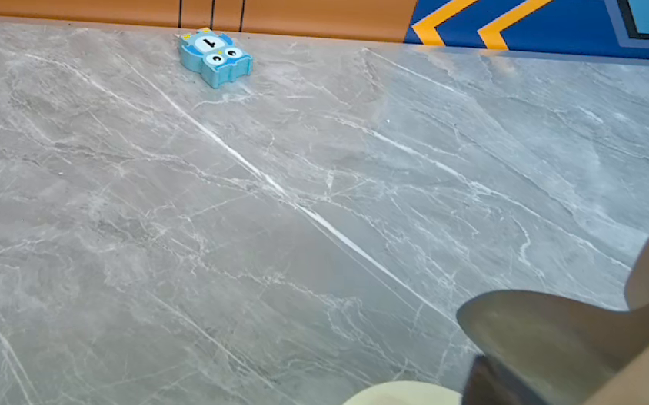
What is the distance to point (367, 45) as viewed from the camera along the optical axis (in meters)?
0.575

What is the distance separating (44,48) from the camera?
439mm

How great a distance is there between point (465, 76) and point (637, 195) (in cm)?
17.6

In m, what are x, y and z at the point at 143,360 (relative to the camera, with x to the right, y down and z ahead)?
(-0.101, 0.079, 0.289)

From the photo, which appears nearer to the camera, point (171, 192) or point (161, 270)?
point (161, 270)

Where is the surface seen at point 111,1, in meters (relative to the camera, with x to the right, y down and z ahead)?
(-0.236, -0.207, 0.516)

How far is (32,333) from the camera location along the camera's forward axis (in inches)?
10.96

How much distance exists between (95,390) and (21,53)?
314 millimetres

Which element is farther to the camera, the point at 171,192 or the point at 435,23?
the point at 435,23

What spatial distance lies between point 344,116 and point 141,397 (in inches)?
11.21

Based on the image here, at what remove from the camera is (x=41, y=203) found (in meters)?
0.332

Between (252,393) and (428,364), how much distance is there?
0.105m

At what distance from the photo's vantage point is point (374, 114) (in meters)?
0.490

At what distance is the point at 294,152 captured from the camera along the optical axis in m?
0.429

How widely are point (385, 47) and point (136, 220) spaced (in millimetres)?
352

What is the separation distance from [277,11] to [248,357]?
390 mm

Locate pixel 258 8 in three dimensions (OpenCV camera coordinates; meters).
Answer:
(-0.076, -0.209, 0.565)

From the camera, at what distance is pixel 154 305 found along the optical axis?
31.0 cm

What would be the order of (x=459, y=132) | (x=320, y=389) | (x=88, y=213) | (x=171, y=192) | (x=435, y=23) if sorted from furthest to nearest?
(x=435, y=23) → (x=459, y=132) → (x=171, y=192) → (x=88, y=213) → (x=320, y=389)

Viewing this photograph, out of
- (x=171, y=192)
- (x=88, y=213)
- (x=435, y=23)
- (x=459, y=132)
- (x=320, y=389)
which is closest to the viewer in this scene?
(x=320, y=389)

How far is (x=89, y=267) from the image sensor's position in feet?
1.025

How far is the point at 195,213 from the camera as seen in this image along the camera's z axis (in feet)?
1.185

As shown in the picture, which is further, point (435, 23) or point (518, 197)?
point (435, 23)
